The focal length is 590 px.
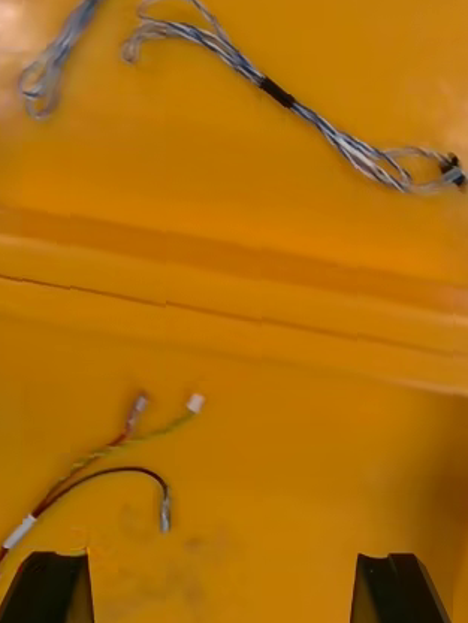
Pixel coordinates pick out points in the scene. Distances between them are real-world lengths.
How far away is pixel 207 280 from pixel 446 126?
0.139 metres

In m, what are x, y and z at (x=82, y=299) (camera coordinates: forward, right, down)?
(0.213, -0.055, -0.004)

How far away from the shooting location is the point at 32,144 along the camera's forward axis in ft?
0.863

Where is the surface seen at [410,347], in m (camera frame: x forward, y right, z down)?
(0.220, 0.065, 0.013)

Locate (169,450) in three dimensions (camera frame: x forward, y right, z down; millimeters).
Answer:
(293, -32, 68)

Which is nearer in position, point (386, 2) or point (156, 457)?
point (386, 2)

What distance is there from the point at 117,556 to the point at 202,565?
0.043m

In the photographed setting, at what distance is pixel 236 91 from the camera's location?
26.0cm

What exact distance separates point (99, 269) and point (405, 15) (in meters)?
0.176

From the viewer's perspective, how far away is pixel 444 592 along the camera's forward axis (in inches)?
12.28

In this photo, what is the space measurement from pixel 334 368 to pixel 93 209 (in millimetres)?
132

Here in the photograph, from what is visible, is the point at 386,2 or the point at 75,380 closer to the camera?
the point at 386,2

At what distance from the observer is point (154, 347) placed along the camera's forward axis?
0.928 ft

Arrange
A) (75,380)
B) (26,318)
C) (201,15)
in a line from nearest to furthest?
(26,318), (201,15), (75,380)

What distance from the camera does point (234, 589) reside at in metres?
0.308

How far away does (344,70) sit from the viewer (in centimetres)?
25.9

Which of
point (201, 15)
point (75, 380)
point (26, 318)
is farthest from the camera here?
point (75, 380)

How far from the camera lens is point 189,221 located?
0.891 ft

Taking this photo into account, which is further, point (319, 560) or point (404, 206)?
point (319, 560)

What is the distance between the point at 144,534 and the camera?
0.301 m

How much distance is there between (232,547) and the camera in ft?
0.995

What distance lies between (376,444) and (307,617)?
100mm

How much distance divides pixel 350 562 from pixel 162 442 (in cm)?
11.5
